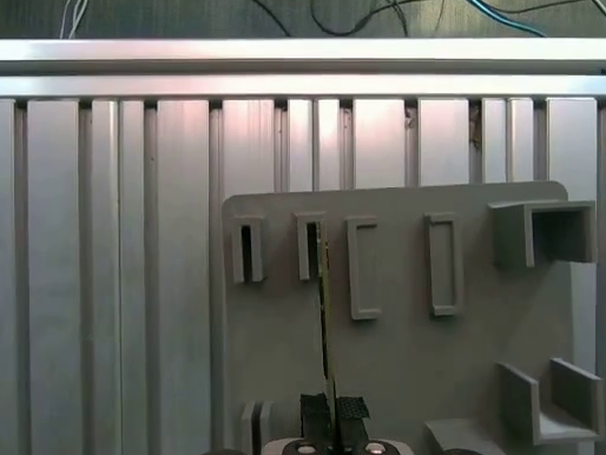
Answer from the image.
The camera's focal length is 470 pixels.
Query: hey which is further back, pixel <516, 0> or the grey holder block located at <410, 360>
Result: I think pixel <516, 0>.
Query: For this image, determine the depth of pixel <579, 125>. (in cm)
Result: The camera is 29 cm from pixel <579, 125>.
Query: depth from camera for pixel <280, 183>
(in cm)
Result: It's about 29 cm away.
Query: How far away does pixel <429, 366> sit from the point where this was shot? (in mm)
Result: Around 276 mm.
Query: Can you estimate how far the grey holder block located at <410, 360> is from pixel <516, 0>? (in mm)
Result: Close to 1148 mm.
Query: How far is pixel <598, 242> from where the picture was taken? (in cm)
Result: That's 29 cm.
